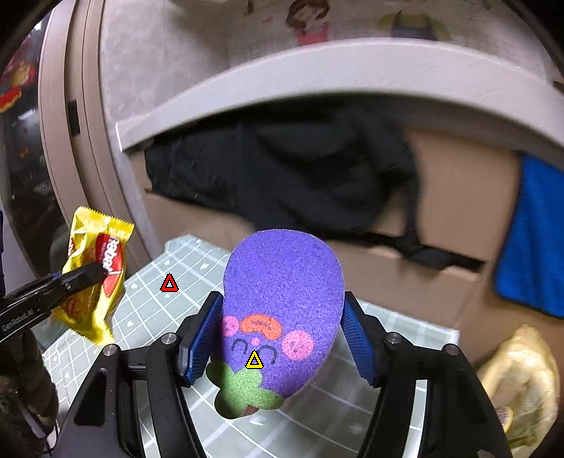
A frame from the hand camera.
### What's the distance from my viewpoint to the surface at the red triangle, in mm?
397

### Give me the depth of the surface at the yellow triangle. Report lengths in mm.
87

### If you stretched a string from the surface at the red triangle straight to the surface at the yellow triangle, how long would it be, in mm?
380

